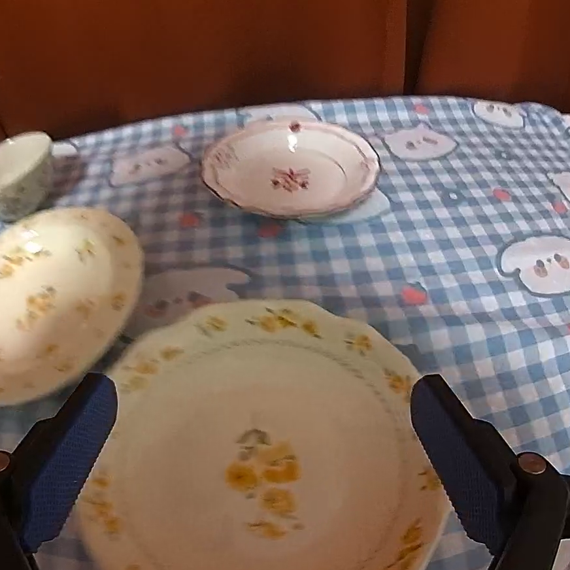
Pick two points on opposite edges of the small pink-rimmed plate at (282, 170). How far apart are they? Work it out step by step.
Real span ≈ 17.3 cm
Opposite edges: (201, 169), (379, 169)
Span in pixels = 379 - 201 = 178 px
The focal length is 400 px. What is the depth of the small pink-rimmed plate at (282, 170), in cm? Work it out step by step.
Distance = focal length * real span / span in pixels = 400 * 17.3 / 178 = 38.9 cm
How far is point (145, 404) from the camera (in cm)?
23.8
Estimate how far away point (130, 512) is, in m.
0.19
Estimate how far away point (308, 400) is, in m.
0.24
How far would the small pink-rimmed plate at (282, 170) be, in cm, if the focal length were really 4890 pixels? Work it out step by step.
Distance = focal length * real span / span in pixels = 4890 * 17.3 / 178 = 475.3 cm
